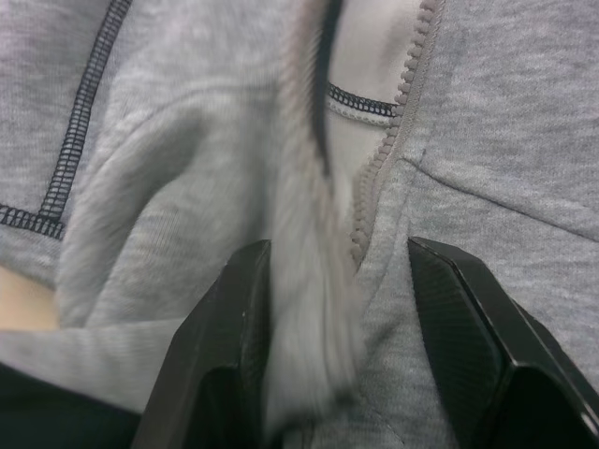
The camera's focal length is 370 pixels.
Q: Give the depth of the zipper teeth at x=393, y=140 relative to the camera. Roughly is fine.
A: 10 centimeters.
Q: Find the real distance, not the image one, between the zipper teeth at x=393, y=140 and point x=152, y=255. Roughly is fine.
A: 7 centimeters.
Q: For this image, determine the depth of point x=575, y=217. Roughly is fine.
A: 9 centimeters.
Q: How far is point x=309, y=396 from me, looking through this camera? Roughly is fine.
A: 7 centimeters.
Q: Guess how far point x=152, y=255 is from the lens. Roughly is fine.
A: 8 centimeters.
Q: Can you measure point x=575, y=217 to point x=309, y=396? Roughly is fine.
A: 8 centimeters.
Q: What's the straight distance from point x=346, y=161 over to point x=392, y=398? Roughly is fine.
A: 6 centimeters.
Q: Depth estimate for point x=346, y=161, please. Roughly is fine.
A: 10 centimeters.
